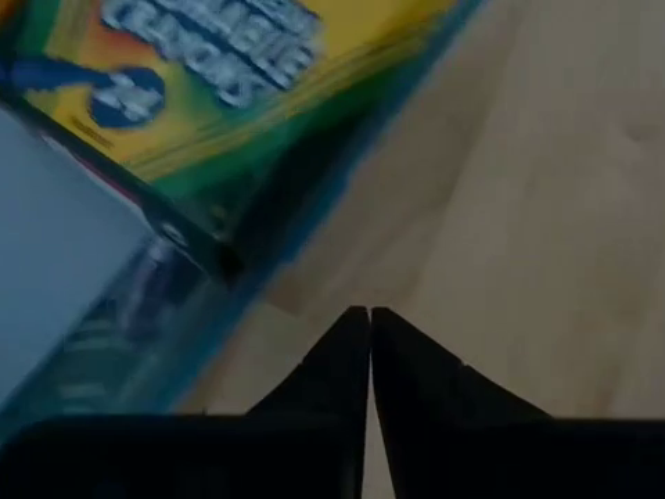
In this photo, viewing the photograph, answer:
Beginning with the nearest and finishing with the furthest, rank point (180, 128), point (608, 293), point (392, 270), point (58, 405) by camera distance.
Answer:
point (180, 128) < point (58, 405) < point (392, 270) < point (608, 293)

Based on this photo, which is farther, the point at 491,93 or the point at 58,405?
the point at 491,93

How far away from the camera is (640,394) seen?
0.562 feet

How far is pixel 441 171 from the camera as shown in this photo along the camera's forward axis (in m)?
0.15

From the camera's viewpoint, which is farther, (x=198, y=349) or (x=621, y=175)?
(x=621, y=175)

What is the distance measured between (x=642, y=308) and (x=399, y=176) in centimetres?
11.2

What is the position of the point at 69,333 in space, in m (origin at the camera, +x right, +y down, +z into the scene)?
(-0.068, 0.022, 0.116)

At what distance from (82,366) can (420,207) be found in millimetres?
111

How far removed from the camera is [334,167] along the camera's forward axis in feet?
0.33

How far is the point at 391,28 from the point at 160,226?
0.222 feet

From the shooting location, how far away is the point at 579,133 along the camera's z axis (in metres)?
0.17

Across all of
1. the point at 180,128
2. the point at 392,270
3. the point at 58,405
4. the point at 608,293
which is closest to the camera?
the point at 180,128

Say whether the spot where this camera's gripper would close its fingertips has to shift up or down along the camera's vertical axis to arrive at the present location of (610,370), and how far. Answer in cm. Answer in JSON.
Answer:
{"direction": "down", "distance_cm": 2.6}

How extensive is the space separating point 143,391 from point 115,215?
0.158ft

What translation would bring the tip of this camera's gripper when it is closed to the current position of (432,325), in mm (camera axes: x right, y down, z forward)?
(23, 5, 40)

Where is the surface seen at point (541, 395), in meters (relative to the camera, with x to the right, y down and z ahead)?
(0.075, 0.053, 0.160)

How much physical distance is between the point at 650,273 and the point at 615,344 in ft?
0.10

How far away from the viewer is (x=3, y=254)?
110 mm

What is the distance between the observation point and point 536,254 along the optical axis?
0.530 feet

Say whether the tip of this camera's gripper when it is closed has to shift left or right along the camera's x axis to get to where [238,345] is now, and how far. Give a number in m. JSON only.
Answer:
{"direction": "left", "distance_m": 0.038}

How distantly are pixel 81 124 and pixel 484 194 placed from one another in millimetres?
123

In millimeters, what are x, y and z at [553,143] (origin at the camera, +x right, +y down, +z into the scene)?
(82, -39, 165)

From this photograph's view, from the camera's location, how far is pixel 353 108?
10.0 cm

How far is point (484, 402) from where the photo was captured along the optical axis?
61 millimetres

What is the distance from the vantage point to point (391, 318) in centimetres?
9.7

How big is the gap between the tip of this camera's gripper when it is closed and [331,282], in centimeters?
3.5

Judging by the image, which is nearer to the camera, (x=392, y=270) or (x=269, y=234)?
(x=269, y=234)
